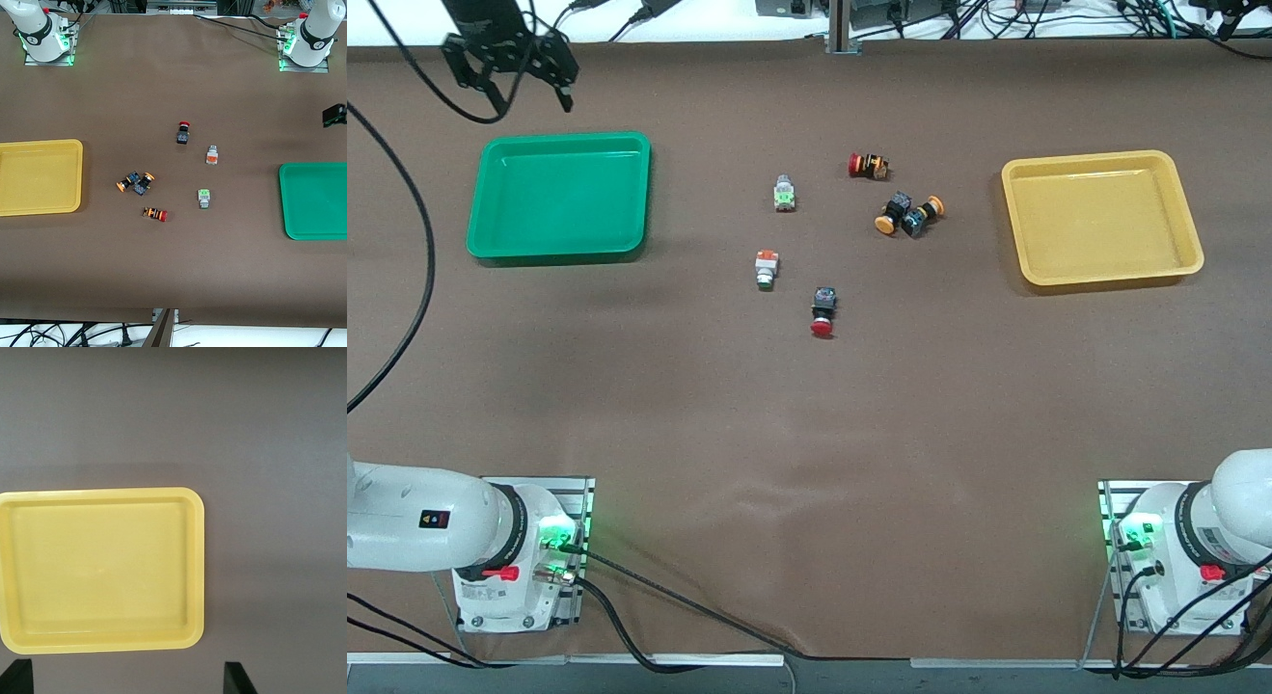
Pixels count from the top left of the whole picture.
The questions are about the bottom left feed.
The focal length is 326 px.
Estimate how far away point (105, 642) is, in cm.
55.1
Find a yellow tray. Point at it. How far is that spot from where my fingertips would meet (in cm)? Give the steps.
Where the fingertips would meet: pixel (131, 668), depth ≈ 16.4 cm
Yellow tray: pixel (101, 569), depth ≈ 54.2 cm
Ahead = object depth - fingertip depth = 54.2 - 16.4 = 37.8 cm
Right of the fingertips ≈ -7.6 cm
Down from the fingertips ≈ -2.6 cm
Straight-line distance = sqrt(ahead^2 + right^2 + down^2) = sqrt(37.8^2 + (-7.6)^2 + (-2.6)^2) = 38.6 cm
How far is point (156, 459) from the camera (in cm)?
51.4
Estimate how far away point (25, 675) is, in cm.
14.2
